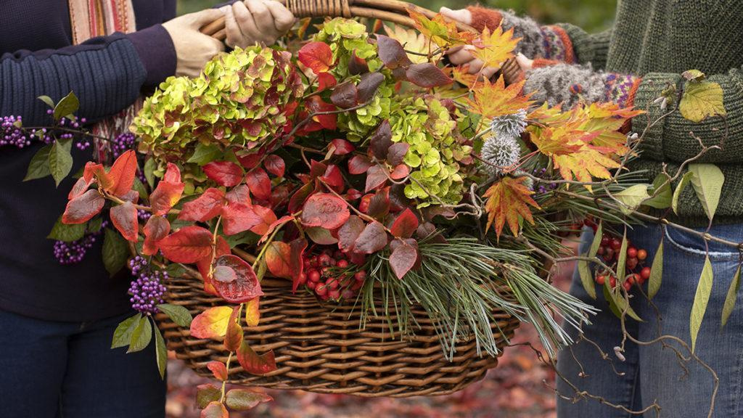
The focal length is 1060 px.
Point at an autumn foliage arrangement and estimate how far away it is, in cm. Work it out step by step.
Position in the image: (355, 189)
Opposite edges: (34, 175), (658, 193)
Apparent size = √((658 − 34)² + (193 − 175)²) = 624 px
Physical size ≈ 67.0 cm
Distance = focal length × physical size ÷ apparent size = 1060 × 67.0 ÷ 624 = 113.8 cm
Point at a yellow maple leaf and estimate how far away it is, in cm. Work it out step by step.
Position in the image: (498, 98)
Opposite edges: (466, 100), (530, 95)
Apparent size = √((530 − 466)² + (100 − 95)²) = 64 px
Physical size ≈ 6.7 cm
Distance = focal length × physical size ÷ apparent size = 1060 × 6.7 ÷ 64 = 111.0 cm
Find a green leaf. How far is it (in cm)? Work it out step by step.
Position in the image: (701, 300)
Opposite edges: (691, 351), (709, 257)
Apparent size = √((709 − 691)² + (351 − 257)²) = 96 px
Physical size ≈ 10.6 cm
Distance = focal length × physical size ÷ apparent size = 1060 × 10.6 ÷ 96 = 117.0 cm
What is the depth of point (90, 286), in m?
1.313
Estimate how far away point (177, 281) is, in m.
1.187
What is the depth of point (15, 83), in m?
1.198
